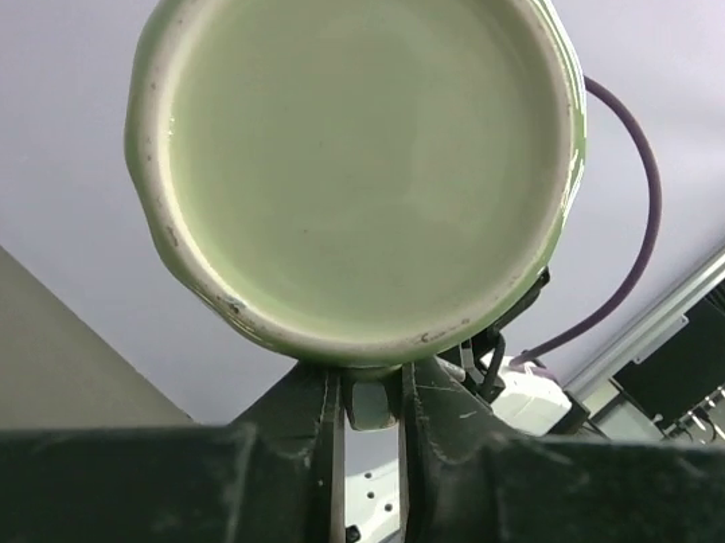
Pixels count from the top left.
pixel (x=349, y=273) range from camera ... 9.1 centimetres
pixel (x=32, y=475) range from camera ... 3.3 centimetres
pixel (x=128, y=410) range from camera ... 61.0 centimetres
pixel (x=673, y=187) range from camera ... 74.6 centimetres
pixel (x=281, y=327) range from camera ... 9.2 centimetres
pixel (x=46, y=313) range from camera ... 61.7 centimetres
